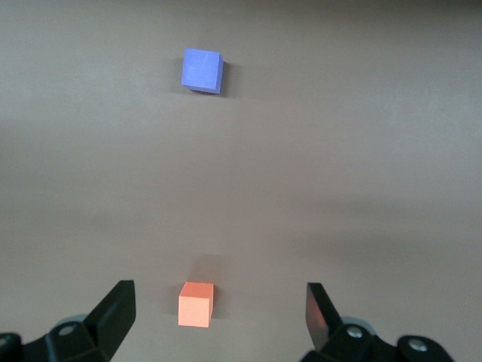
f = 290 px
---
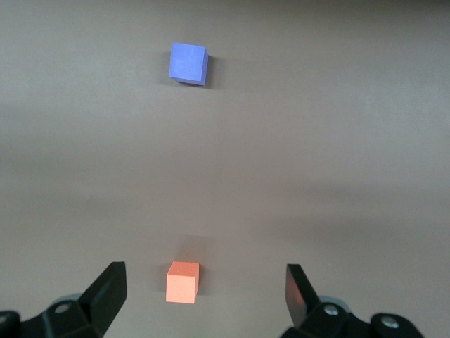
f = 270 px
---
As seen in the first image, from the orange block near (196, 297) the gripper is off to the right.
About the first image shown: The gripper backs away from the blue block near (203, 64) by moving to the right.
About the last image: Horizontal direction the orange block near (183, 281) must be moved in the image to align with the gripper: right.
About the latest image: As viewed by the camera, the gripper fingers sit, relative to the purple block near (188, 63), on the right.
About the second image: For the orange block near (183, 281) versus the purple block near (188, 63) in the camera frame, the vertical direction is down.
